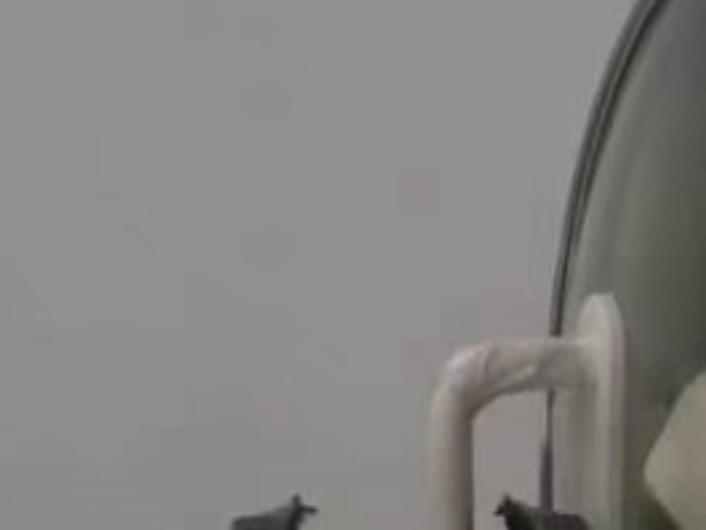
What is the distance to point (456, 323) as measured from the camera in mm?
538

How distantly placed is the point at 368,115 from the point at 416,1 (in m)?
0.076

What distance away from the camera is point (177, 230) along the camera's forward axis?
1.740 feet

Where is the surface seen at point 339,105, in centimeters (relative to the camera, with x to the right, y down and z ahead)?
(-0.8, -9.6, 54.1)

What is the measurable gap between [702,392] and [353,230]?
0.931 feet

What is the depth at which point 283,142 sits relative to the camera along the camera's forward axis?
0.537 meters

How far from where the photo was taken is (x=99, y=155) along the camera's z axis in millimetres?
530

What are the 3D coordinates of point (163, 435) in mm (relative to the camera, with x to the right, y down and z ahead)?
(-114, 102, 522)

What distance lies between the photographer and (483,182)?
0.544 meters

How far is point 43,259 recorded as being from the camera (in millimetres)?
525

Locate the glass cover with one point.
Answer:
[675,150]

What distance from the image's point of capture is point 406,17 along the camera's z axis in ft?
1.793

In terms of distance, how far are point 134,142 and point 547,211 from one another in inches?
10.05

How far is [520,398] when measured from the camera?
21.30 inches

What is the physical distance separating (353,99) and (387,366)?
0.163 metres
